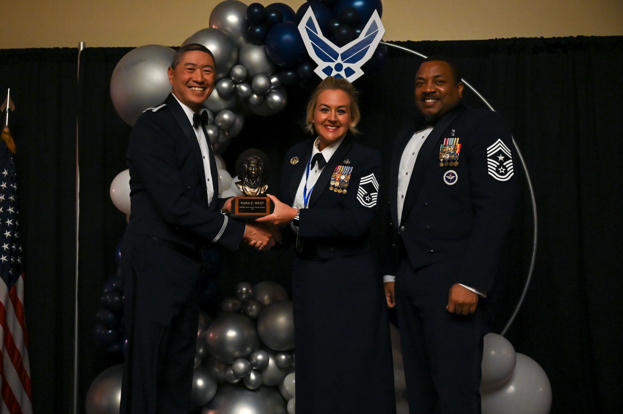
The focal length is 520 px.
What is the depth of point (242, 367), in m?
2.996
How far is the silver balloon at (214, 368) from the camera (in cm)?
308.8
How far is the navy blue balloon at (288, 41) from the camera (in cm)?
313.9
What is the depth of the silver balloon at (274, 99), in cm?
330.7
